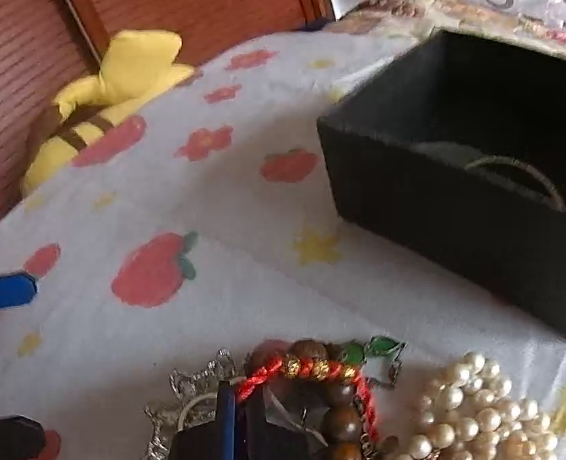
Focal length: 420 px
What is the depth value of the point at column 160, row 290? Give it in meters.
About 0.200 m.
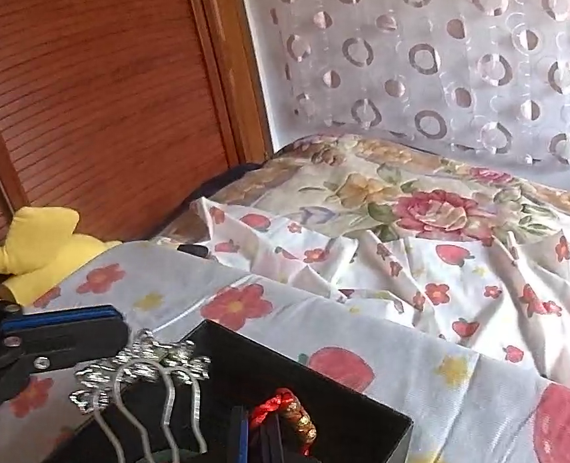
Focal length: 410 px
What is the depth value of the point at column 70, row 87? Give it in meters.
About 0.817 m.
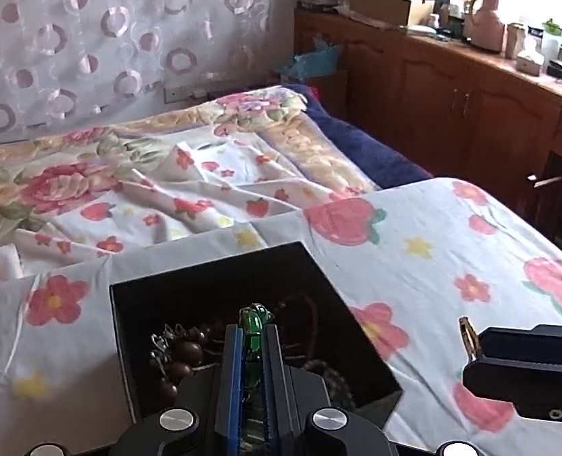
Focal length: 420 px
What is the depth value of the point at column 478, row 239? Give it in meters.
About 0.386 m.
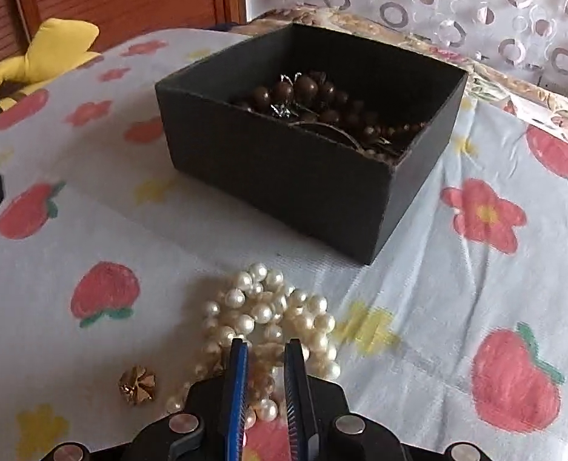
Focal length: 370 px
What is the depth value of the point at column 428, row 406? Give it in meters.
About 0.121 m.
